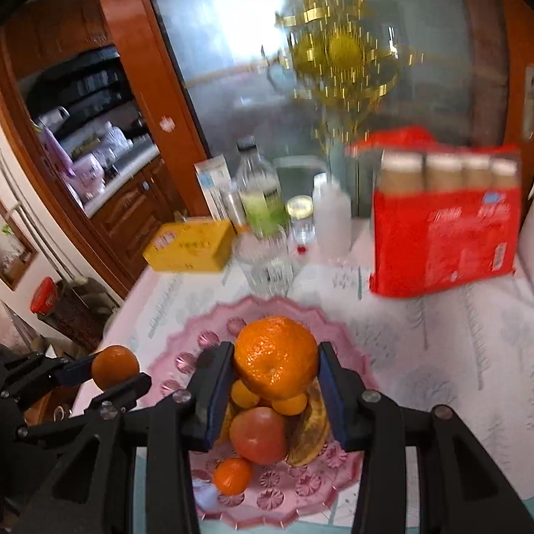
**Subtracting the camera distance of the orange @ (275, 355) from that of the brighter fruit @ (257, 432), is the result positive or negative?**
positive

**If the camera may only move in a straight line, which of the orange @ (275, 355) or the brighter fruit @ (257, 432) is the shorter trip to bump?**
the orange

